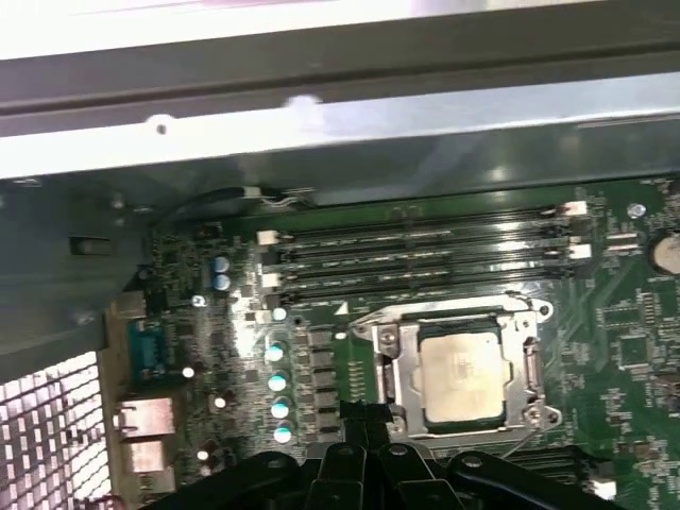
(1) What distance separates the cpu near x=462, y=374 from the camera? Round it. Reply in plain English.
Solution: I'd say 21 centimeters.
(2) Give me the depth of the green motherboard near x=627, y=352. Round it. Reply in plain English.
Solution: 22 centimeters or so.
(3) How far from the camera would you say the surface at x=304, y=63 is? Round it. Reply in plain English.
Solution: Roughly 7 centimeters.
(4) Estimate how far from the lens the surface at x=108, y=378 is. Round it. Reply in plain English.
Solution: Roughly 19 centimeters from the viewpoint.
